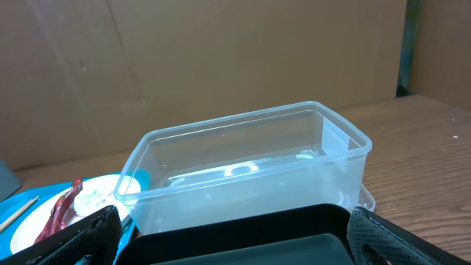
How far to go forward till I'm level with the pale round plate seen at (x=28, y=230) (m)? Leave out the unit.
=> 0.198
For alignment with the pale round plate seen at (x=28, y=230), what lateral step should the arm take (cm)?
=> left 32.2
